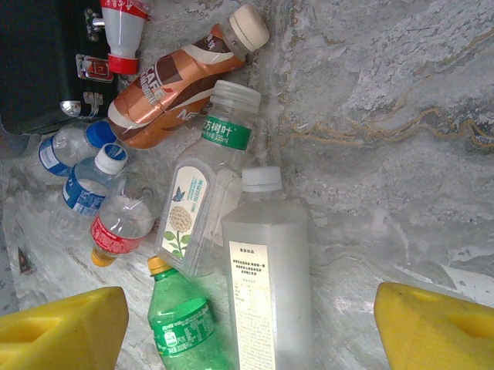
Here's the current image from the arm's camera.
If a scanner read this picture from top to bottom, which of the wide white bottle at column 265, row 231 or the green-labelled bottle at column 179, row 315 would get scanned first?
the wide white bottle
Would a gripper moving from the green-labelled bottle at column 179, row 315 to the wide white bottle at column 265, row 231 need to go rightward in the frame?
yes
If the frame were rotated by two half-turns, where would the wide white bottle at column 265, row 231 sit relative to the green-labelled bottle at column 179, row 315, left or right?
right
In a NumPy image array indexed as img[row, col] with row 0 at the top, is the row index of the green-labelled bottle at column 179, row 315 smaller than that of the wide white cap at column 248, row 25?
no
